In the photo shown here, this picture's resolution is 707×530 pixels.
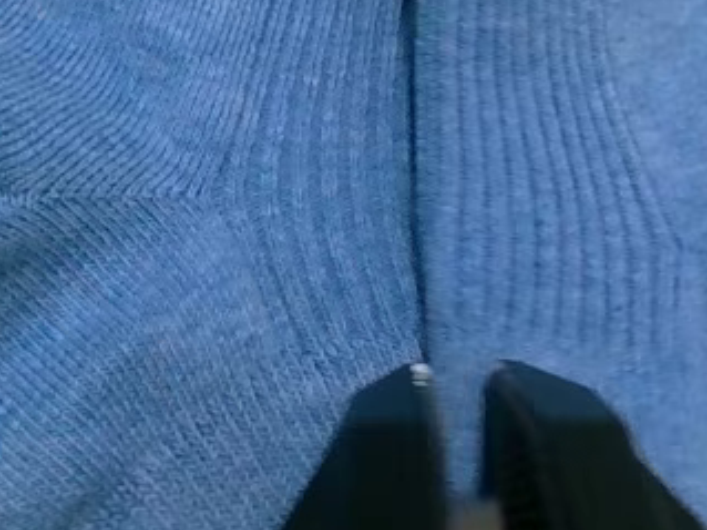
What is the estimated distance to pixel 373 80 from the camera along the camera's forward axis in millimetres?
116

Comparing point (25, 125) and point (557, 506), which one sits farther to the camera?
point (25, 125)

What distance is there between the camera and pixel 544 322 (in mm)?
105

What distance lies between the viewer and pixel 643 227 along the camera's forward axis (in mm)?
113

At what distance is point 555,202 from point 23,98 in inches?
2.56

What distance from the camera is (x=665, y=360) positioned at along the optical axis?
10.8 centimetres

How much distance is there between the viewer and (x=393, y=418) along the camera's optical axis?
0.280ft

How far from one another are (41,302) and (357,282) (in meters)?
0.035

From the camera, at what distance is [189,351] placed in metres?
0.096

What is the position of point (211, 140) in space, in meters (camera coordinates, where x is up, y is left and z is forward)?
(0.015, 0.017, 0.108)

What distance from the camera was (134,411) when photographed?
0.303 ft

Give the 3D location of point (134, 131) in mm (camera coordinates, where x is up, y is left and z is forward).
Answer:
(16, 26, 105)

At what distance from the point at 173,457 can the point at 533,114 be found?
0.063 metres

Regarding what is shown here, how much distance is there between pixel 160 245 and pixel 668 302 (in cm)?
6.4

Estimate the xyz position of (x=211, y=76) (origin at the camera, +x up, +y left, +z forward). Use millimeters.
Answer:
(24, 18, 112)

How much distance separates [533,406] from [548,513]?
0.056 feet

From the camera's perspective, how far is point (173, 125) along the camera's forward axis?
10.8cm

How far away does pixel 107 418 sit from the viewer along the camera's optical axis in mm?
91

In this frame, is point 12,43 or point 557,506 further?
point 12,43

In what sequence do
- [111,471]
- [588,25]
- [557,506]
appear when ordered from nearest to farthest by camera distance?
[557,506] → [111,471] → [588,25]

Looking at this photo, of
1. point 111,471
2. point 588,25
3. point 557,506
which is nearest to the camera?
point 557,506
